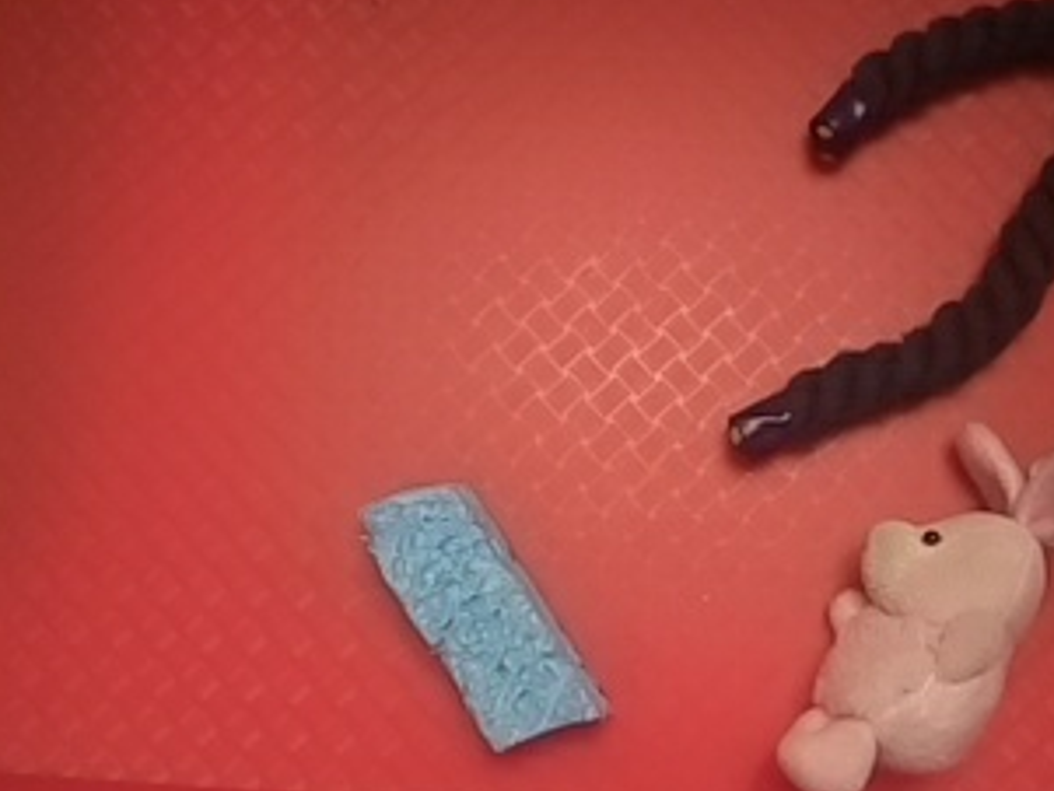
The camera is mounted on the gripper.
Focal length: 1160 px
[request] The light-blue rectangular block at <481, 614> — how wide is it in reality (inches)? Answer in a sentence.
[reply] The true width of the light-blue rectangular block at <481, 614> is 1.0 inches.
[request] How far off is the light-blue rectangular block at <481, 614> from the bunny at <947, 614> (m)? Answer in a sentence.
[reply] A string stretched from the bunny at <947, 614> to the light-blue rectangular block at <481, 614> would measure 0.105 meters.
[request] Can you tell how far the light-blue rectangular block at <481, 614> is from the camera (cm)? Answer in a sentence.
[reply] The depth of the light-blue rectangular block at <481, 614> is 26.8 centimeters.
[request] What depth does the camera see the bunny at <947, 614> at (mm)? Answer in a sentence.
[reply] The distance from the camera to the bunny at <947, 614> is 258 millimeters.
